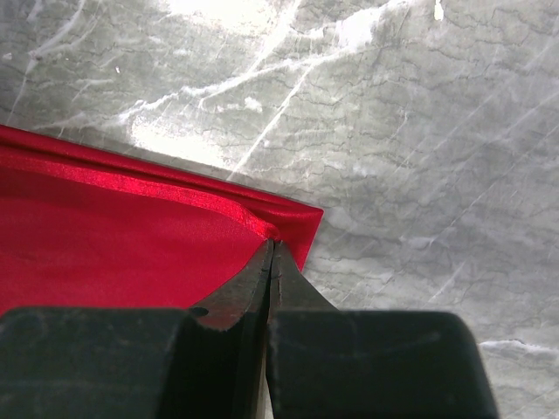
Q: In the actual world, the surface at (38, 283) is how far from the surface at (472, 81)?
A. 0.264 m B. 0.418 m C. 0.167 m
A: A
Q: In the actual world, the surface at (523, 386) is how far from the surface at (309, 200)?
A. 0.170 m B. 0.083 m
A: A
Q: In the actual world, the surface at (120, 16) is how far from the surface at (137, 255)?
A. 0.120 m B. 0.063 m
A: A
Q: Camera distance of the surface at (120, 16)?
A. 0.151 m B. 0.246 m
A: A
Q: Checking: how far is the surface at (137, 255) from my camera right now?
A. 0.194 m B. 0.380 m C. 0.746 m
A: A
Q: Which one is more in the foreground, the surface at (309, 200) or the surface at (523, 386)?
A. the surface at (523, 386) B. the surface at (309, 200)
A: B
Q: Can you see whether the surface at (38, 283) or the surface at (434, 84) is farther from the camera?
A. the surface at (38, 283) B. the surface at (434, 84)
A: A
Q: distance camera the surface at (472, 81)
A. 0.143 m B. 0.070 m
A: A
